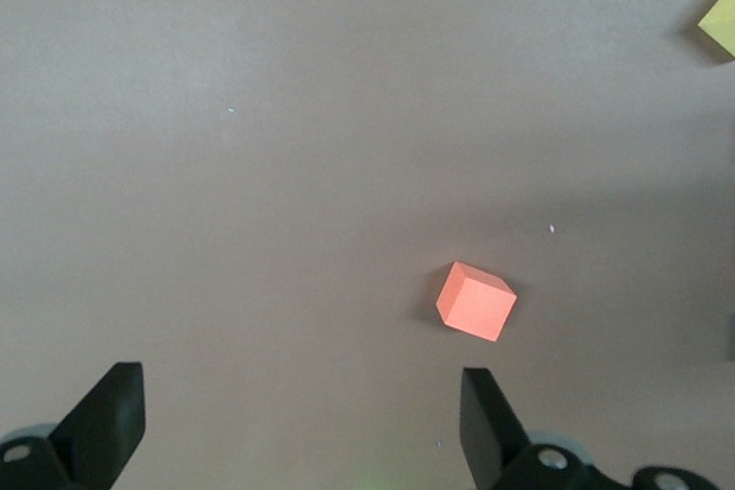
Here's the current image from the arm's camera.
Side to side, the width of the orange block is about 3 in.
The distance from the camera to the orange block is 23 in.
